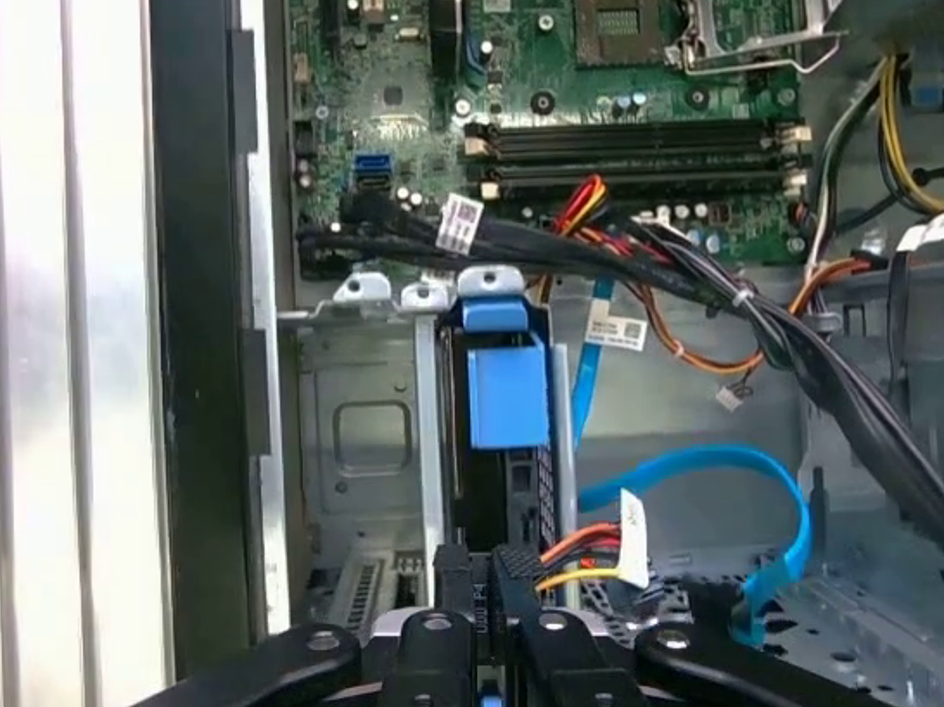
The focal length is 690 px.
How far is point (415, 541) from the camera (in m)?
0.334
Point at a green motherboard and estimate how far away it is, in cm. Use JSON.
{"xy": [571, 19], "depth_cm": 33.0}
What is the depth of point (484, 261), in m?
0.258
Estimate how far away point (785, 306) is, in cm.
32.8
